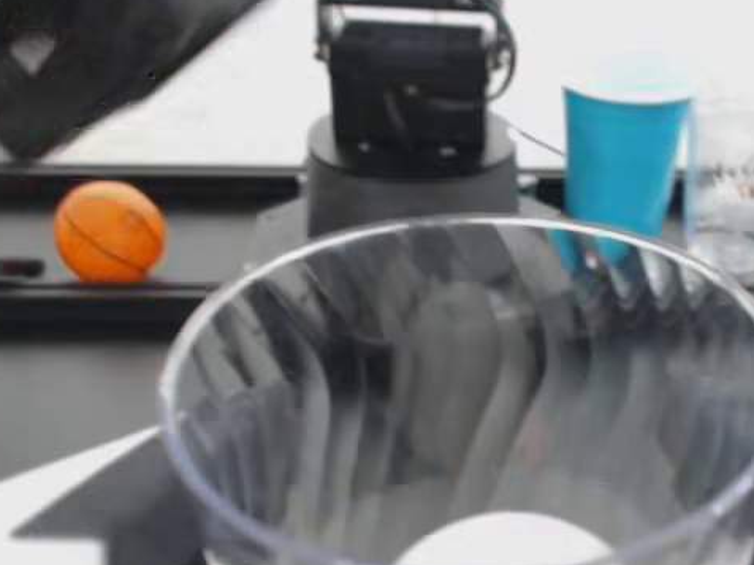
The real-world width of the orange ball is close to 2.5 in.
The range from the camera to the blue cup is 24.4 in.
